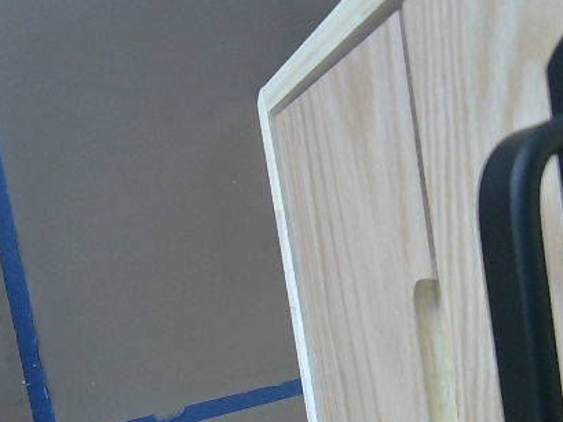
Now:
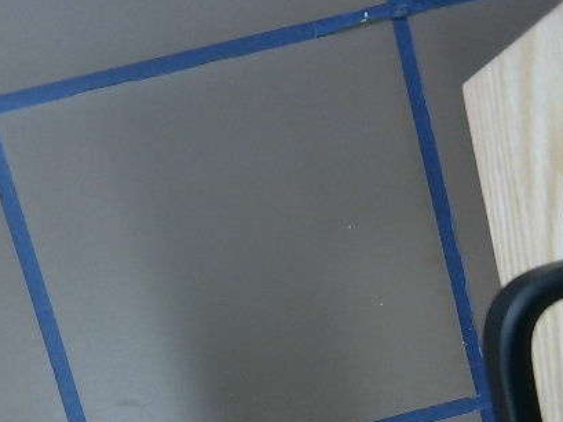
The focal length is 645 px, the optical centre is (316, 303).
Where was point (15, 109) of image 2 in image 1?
out of view
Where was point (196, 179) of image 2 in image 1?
out of view
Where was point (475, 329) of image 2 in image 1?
[44, 363]
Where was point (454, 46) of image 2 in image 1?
[27, 33]
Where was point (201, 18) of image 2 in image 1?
out of view
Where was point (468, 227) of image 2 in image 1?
[37, 245]
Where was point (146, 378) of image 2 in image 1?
out of view
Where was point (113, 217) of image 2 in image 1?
out of view
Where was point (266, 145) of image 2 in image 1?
out of view
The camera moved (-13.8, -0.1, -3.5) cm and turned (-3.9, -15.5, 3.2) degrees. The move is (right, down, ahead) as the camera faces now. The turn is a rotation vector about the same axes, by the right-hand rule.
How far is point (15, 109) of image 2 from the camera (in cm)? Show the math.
Same point in image 1: out of view, so can't triangulate
Depth by eye ~ 34.8 cm
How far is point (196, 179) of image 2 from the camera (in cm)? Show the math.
Same point in image 1: out of view, so can't triangulate
Depth by eye ~ 35.8 cm
